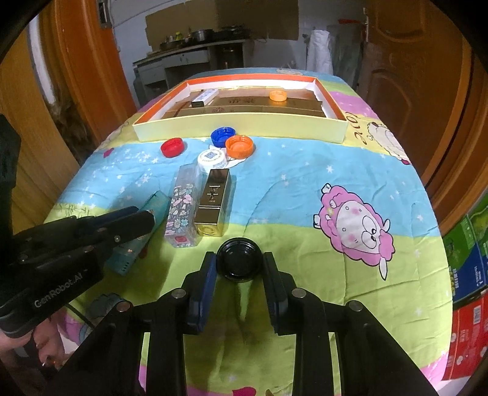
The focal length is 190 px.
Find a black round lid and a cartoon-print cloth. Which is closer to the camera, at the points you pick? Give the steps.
Black round lid: at (239, 259), depth: about 11.9 cm
Cartoon-print cloth: at (305, 170), depth: about 18.0 cm
Compare the depths: 11.9 < 18.0
Closer to the camera: black round lid
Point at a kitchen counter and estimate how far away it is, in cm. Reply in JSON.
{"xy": [182, 52], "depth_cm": 126.4}
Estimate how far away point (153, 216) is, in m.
0.144
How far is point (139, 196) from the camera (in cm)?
18.3
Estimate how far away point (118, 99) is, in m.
0.295
